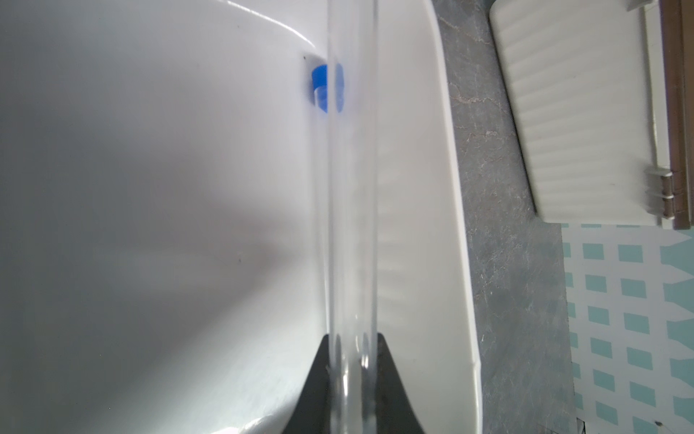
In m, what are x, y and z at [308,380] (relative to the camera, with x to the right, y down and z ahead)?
(-0.012, 0.046, 0.070)

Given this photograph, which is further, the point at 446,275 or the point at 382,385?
the point at 446,275

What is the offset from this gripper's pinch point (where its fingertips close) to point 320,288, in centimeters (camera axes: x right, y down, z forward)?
(-1.6, -1.0, 4.0)

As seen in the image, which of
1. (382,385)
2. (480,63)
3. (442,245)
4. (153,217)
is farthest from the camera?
(480,63)

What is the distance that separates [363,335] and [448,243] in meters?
0.067

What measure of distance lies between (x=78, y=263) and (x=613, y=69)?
439mm

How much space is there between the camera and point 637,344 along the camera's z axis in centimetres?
44.9

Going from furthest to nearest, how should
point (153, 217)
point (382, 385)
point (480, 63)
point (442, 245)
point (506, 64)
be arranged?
point (506, 64)
point (480, 63)
point (442, 245)
point (153, 217)
point (382, 385)

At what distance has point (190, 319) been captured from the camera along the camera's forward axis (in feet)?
0.317

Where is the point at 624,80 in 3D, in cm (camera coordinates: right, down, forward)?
(29.1, -12.9, 25.6)

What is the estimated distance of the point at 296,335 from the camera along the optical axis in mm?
125

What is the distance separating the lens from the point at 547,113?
0.316 metres

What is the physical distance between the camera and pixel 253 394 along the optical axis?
110 millimetres

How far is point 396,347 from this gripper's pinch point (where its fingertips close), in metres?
0.056

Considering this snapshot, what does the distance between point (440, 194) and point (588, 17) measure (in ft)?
1.014

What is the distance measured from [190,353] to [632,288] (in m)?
0.697

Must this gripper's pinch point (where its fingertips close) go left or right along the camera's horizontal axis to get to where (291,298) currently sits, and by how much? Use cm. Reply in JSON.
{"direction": "left", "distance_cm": 3.0}

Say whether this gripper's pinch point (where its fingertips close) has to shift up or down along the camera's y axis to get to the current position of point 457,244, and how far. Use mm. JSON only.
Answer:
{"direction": "up", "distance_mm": 36}

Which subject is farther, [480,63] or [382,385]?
[480,63]

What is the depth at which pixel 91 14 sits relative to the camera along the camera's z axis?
8.0 centimetres

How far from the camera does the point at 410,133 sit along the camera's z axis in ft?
0.399

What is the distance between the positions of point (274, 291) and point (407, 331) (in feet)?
0.247

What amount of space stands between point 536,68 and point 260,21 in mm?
344

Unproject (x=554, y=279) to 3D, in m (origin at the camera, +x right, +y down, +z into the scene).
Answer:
(0.373, 0.118, 0.441)

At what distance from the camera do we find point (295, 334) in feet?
0.409

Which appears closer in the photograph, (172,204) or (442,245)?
(172,204)

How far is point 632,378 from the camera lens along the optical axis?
0.453m
